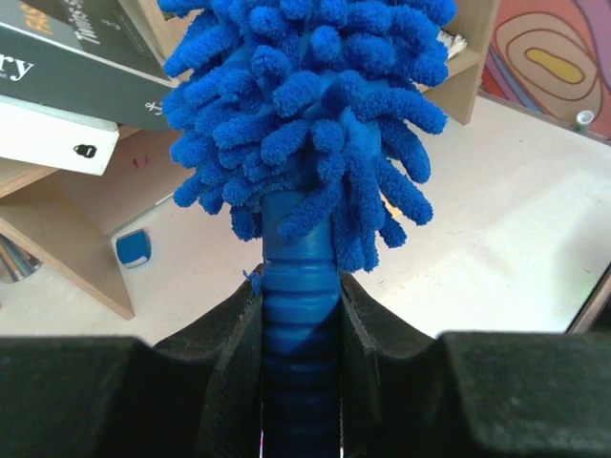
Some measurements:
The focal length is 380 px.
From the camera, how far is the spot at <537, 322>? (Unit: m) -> ~0.412 m
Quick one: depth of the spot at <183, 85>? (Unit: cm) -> ~11.6 cm
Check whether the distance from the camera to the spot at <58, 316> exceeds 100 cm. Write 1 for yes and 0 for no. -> 0
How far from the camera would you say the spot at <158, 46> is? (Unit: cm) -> ~29.0 cm
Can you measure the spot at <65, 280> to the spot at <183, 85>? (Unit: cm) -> ~53.9 cm
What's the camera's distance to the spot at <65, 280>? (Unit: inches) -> ~21.3 in
